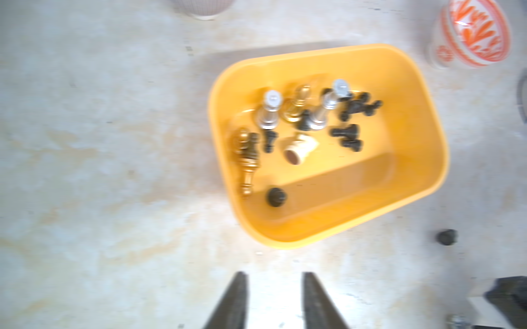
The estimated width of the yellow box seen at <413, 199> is 16.4 centimeters.
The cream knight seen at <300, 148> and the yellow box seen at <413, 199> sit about 12.3 centimeters from each other.
